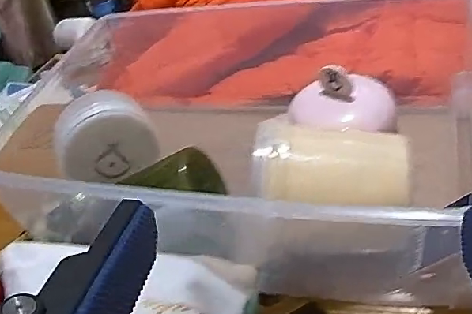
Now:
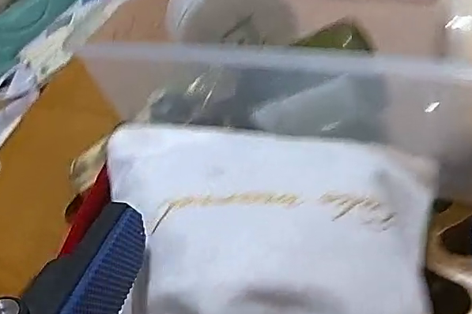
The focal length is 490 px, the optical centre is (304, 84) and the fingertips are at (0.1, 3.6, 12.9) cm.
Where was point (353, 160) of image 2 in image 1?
[176, 271]
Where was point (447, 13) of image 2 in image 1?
[260, 145]
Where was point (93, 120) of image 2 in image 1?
[5, 225]
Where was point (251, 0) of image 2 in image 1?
[117, 129]
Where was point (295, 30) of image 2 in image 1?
[156, 152]
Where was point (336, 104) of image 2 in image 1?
[168, 225]
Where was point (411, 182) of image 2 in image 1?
[227, 287]
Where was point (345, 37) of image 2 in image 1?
[180, 167]
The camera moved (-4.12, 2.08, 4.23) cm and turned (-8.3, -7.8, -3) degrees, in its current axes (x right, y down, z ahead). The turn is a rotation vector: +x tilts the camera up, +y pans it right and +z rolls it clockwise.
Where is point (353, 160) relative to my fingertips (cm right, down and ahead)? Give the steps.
Match in image 1: (176, 271)
Lens distortion: too large to triangulate
Depth ~ 13.8 cm
Right of the camera = (x - centre x) * depth / focal length = (353 - 304) * 13.8 / 490 = 1.4 cm
Down from the camera = (y - centre y) * depth / focal length = (160 - 84) * 13.8 / 490 = 2.1 cm
From the fingertips = (right, down, depth) - fingertips = (1.4, 2.1, 13.8) - (0.1, 3.6, 12.9) = (1.3, -1.5, 0.9) cm
Is that point where the fingertips would close? maybe
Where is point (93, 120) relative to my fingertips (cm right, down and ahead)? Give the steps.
Match in image 1: (5, 225)
Lens distortion: too large to triangulate
Depth ~ 26.9 cm
Right of the camera ~ -12.4 cm
Down from the camera ~ 2.1 cm
From the fingertips = (right, down, depth) - fingertips = (-12.4, 2.1, 26.9) - (0.1, 3.6, 12.9) = (-12.5, -1.5, 14.0) cm
Is that point where the fingertips would close? no
